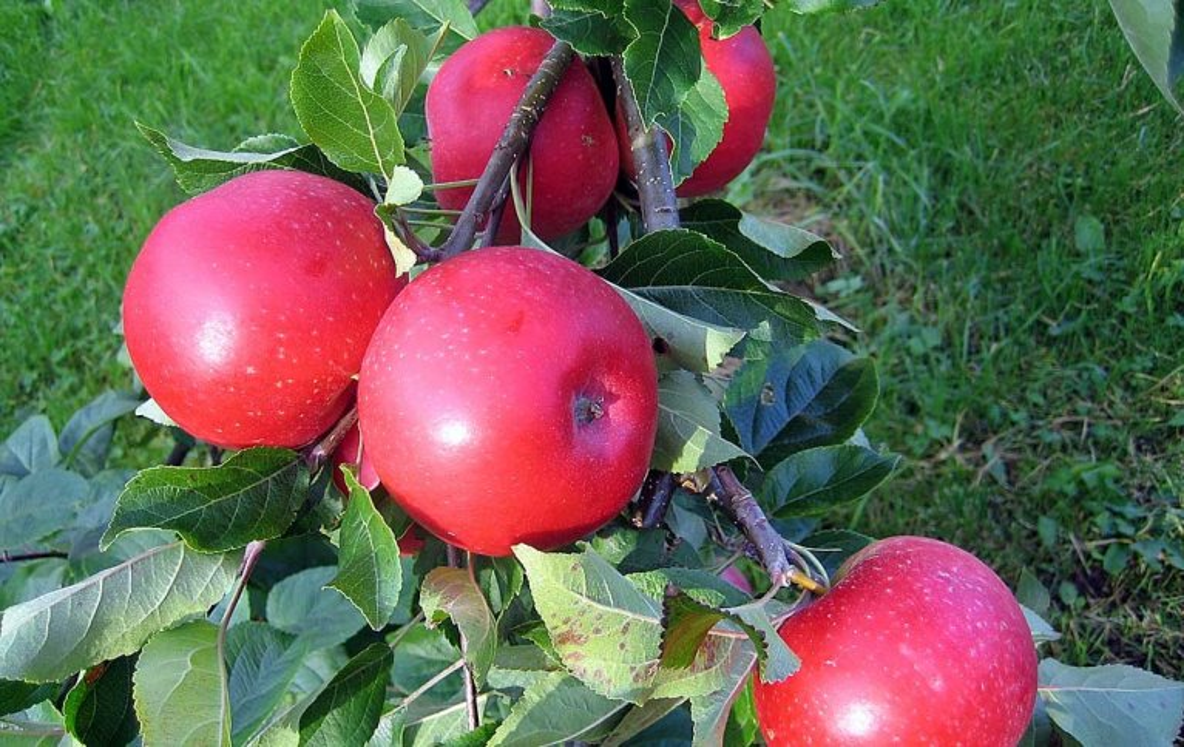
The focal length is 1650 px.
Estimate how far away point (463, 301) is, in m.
0.416
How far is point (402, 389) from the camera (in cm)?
41.3
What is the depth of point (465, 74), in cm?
51.1
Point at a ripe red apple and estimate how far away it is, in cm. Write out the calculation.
Location: (510, 402)
Opposite edges: (479, 250), (537, 547)
Apparent size = sqrt((537 - 479)^2 + (547 - 250)^2) = 303 px
True size: about 7.6 cm
Depth = focal length * true size / apparent size = 1650 * 7.6 / 303 = 41.4 cm
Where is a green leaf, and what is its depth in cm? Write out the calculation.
Location: (238, 159)
Opposite edges: (142, 135), (358, 184)
Apparent size = sqrt((358 - 142)^2 + (184 - 135)^2) = 221 px
True size: about 6.4 cm
Depth = focal length * true size / apparent size = 1650 * 6.4 / 221 = 47.8 cm
